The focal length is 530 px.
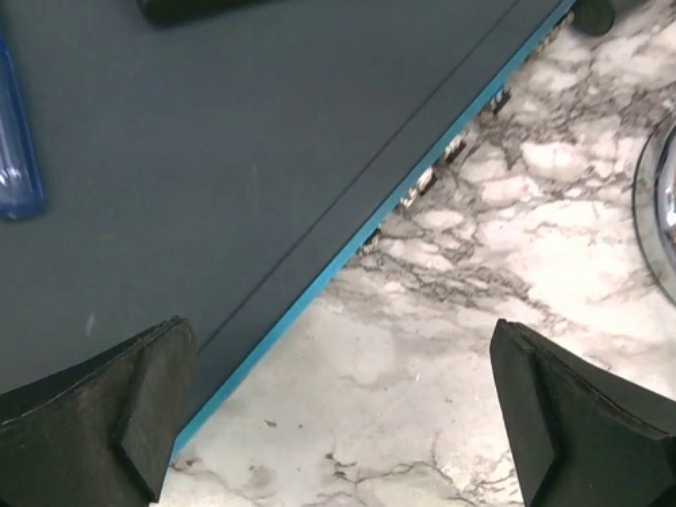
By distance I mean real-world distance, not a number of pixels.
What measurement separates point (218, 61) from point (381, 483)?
21.2 centimetres

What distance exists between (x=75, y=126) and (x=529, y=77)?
232 mm

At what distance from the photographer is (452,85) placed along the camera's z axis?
0.24m

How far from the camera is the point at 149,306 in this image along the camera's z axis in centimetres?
21.6

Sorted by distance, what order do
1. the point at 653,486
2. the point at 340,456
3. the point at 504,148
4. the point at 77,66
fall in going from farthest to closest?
1. the point at 504,148
2. the point at 340,456
3. the point at 77,66
4. the point at 653,486

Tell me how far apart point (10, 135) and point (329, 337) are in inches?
6.25

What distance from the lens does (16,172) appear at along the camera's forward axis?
0.668ft

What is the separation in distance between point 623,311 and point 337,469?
17.8cm

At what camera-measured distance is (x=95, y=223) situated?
217 mm

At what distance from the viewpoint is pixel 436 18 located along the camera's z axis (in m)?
0.25

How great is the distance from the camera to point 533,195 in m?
0.29

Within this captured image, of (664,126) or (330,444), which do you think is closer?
(330,444)

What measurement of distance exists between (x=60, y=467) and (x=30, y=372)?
0.459ft

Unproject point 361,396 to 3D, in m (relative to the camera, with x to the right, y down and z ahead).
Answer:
(0.012, 0.072, 0.264)

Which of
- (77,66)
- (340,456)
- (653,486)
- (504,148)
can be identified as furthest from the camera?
(504,148)

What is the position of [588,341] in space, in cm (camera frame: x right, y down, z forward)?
(13.7, 4.8, 28.1)

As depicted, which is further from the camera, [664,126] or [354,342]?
[664,126]

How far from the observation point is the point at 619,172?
0.968 ft

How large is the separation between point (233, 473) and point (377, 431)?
0.07 m

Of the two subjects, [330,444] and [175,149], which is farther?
[330,444]

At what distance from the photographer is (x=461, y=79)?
0.24 metres

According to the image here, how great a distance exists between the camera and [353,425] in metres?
0.26

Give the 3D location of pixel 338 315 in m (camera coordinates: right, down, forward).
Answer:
(0.001, 0.031, 0.267)
